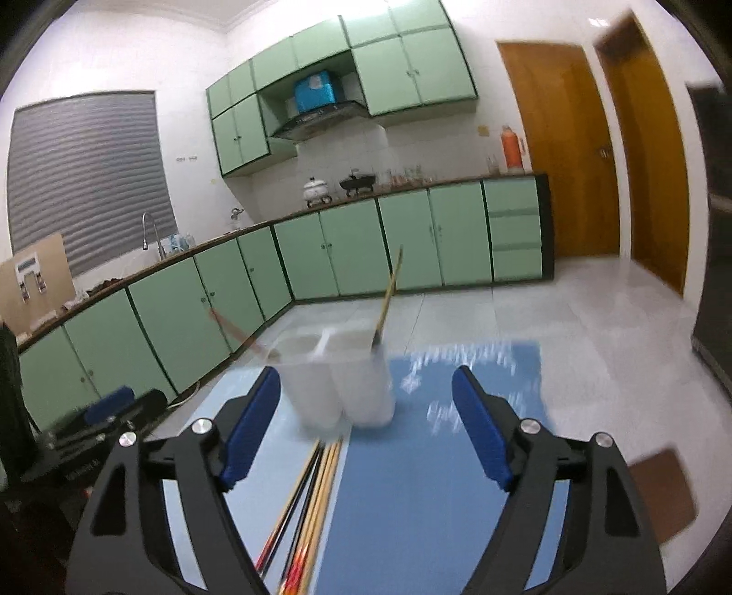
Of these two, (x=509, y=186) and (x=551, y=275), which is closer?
(x=509, y=186)

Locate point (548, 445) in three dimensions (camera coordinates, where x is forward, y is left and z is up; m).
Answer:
(0.061, -0.053, -0.043)

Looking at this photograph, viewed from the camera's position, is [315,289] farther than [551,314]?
Yes

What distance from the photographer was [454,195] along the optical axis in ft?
5.478

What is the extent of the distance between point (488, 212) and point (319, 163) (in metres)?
1.600

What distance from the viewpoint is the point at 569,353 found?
3.341 feet

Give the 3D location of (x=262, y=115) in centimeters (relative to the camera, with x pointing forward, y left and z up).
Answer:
(190.5, 89.7, 157.5)

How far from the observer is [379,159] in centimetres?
220.1

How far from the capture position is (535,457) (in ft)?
0.189

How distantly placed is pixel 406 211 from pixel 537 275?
1029 millimetres

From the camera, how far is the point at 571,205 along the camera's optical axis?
182.2 centimetres

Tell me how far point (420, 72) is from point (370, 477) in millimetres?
2130

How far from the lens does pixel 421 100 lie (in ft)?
5.010

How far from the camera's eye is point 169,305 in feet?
4.205

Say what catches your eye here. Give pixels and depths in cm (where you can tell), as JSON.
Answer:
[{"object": "holder", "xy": [339, 380], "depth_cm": 32.1}, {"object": "table", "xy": [435, 504], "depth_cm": 21.7}, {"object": "tan stick", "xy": [387, 298]}, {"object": "red stick", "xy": [238, 334]}]

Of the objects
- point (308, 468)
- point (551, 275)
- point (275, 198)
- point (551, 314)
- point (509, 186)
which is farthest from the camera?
point (275, 198)

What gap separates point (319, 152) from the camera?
2326 mm

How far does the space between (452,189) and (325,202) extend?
1077 millimetres
